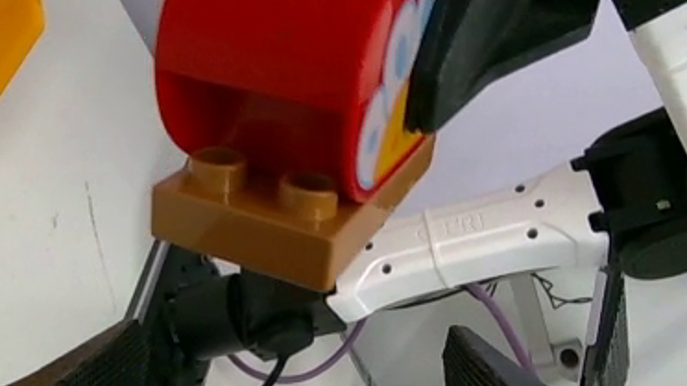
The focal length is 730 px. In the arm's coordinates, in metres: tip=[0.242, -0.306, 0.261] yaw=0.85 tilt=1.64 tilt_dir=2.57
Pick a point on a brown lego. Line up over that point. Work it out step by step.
Brown lego: at (287, 228)
Spot straight below the gripper: left of the image
Gap right in the image ~ -0.039 m (measured in the arm's xy plane; from this camera angle, the point appears right of the landing spot)
Gap up in the image ~ -0.019 m
Image right, in the arm's axes = (cos(yaw), sin(yaw)) = (cos(0.85), sin(0.85)) = (0.660, 0.751)
Image up, in the arm's axes = (-sin(yaw), cos(yaw)) = (-0.751, 0.660)
Move = gap right * image right + gap up * image up = -0.039 * (0.660, 0.751) + (-0.019) * (-0.751, 0.660) = (-0.011, -0.042) m
Target = tip + move = (0.242, -0.306) + (-0.011, -0.042) = (0.231, -0.348) m
Distance to move = sqrt((-0.011)**2 + (-0.042)**2) = 0.043 m
Lined up to begin with (within 0.02 m)? 0.043 >= 0.02, so no
